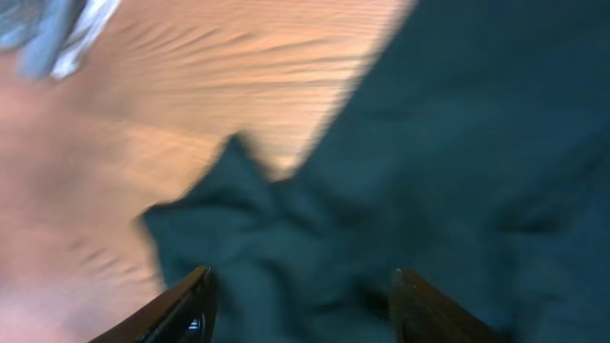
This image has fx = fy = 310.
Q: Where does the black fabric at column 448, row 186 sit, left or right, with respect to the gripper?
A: Right!
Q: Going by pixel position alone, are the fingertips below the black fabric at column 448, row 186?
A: Yes.
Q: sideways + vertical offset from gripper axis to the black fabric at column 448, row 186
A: 118 millimeters right, 45 millimeters down.
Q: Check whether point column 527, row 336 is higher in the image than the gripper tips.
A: No.
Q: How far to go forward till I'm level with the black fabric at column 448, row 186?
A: 152 millimeters forward.
